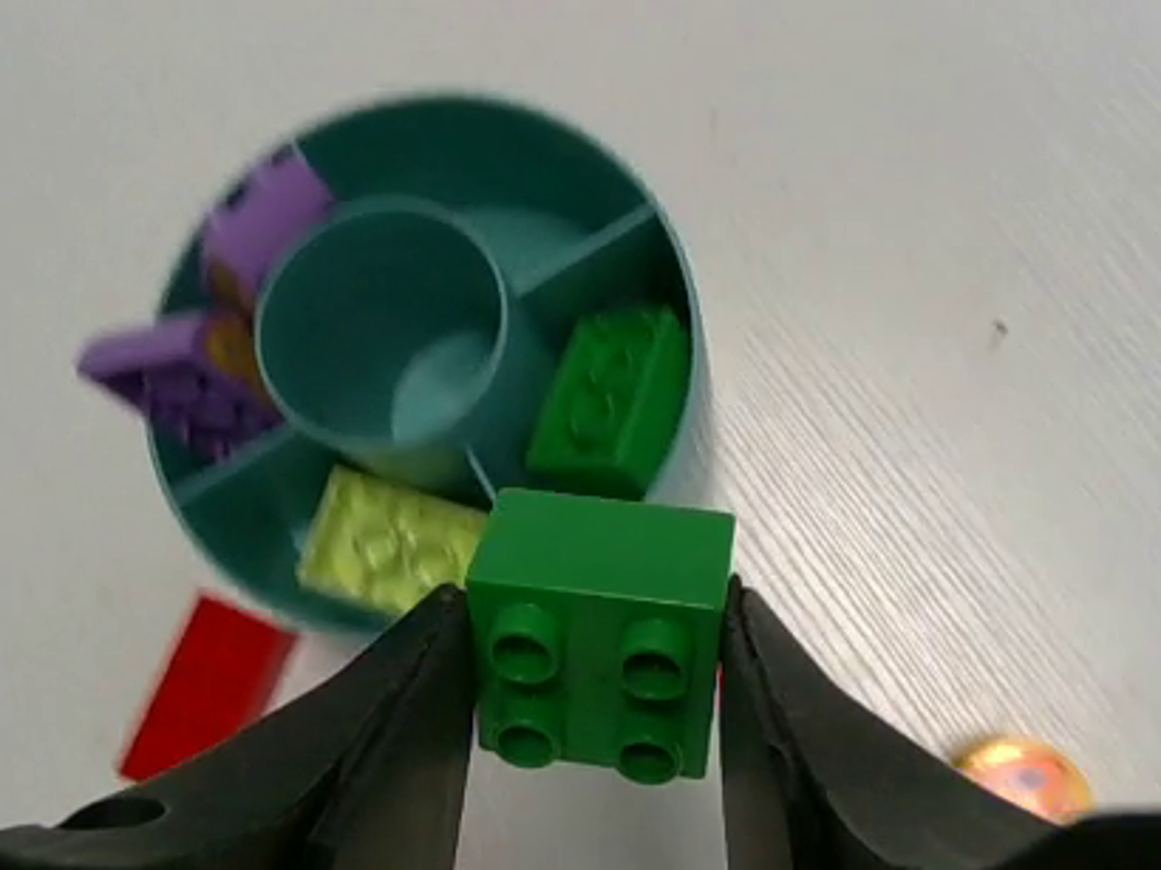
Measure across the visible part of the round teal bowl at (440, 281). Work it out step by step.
Physical size ≈ 14.9 cm
Edge pixels: (155, 466), (669, 222)
Apparent size = √((669 - 155)² + (466 - 222)²) = 569 px
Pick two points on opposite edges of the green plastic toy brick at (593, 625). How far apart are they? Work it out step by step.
Physical size ≈ 3.6 cm
Edge pixels: (577, 761), (608, 499)
Apparent size = √((608 - 577)² + (761 - 499)²) = 264 px
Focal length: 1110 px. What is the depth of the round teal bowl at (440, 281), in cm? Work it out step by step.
Distance = focal length · physical size / apparent size = 1110 · 14.9 / 569 = 29.1 cm
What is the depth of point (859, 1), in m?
0.394
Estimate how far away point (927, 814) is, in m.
0.076
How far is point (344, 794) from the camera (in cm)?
8.2
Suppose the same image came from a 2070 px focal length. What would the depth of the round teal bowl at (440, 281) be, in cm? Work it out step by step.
Distance = focal length · physical size / apparent size = 2070 · 14.9 / 569 = 54.2 cm
